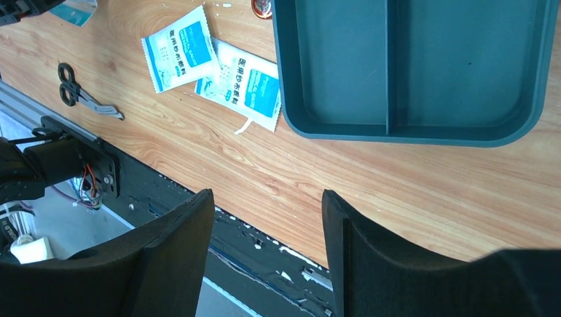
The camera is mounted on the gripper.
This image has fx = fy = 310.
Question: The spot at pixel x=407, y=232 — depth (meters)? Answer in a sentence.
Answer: The estimated depth of the spot at pixel x=407, y=232 from the camera is 0.249 m.

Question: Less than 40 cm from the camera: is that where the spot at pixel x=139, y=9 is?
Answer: Yes

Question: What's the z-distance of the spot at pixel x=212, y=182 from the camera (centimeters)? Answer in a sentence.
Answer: The estimated depth of the spot at pixel x=212, y=182 from the camera is 35.4 cm.

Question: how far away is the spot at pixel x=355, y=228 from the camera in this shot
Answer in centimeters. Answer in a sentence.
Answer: In camera coordinates, the spot at pixel x=355, y=228 has a depth of 9.4 cm.

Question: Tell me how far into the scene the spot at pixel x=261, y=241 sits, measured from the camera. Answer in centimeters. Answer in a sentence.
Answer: Seen from the camera, the spot at pixel x=261, y=241 lies at a depth of 34.2 cm.

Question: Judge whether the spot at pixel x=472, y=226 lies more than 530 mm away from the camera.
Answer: No

